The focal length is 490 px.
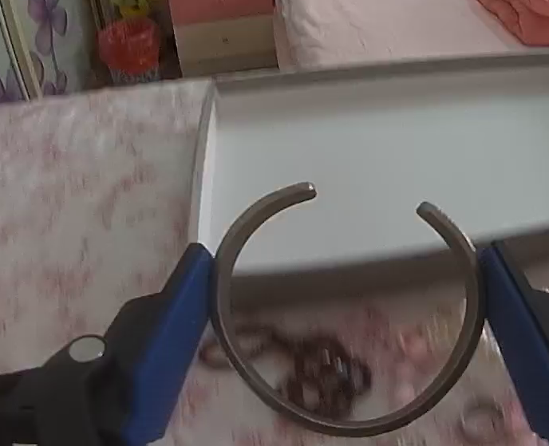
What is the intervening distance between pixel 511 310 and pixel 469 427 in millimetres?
132

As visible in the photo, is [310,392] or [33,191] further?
[33,191]

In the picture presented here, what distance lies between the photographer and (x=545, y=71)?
0.379m

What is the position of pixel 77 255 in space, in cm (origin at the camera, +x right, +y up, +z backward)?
(-12.8, -2.5, -30.1)

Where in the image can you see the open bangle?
[349,321]

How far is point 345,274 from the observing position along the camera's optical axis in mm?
238

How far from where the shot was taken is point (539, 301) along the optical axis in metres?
0.084

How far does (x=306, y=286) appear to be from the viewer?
0.242 meters

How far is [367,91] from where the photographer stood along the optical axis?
38.9 cm

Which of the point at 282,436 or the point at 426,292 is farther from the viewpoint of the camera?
the point at 426,292

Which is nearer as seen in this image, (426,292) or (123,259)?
(426,292)

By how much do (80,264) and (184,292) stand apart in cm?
21.8

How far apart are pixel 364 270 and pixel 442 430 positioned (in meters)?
0.087

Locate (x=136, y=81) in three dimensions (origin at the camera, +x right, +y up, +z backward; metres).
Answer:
(-0.578, 0.552, -1.892)

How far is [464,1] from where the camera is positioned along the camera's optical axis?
1.334 metres

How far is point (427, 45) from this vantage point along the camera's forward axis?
113.0cm

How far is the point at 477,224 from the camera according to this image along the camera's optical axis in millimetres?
280

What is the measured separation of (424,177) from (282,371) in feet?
0.543
